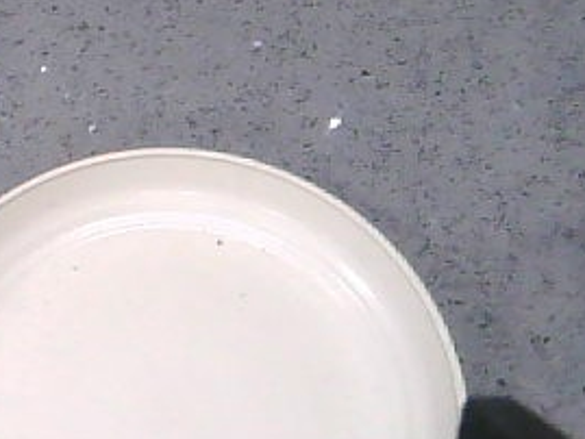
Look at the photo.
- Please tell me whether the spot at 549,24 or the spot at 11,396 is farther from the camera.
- the spot at 549,24
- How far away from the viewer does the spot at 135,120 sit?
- 441 millimetres
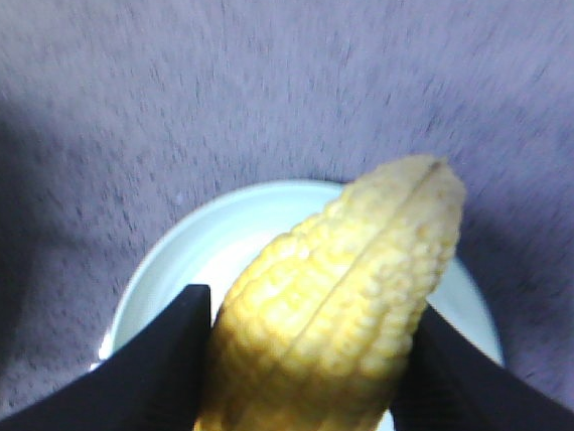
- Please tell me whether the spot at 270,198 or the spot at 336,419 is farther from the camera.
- the spot at 270,198
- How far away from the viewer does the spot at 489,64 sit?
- 289 millimetres
